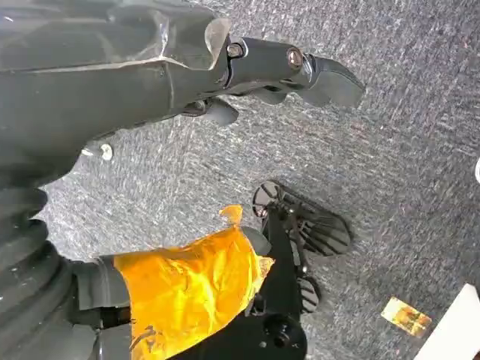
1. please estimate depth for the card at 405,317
~0.653 m
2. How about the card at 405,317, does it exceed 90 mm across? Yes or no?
No
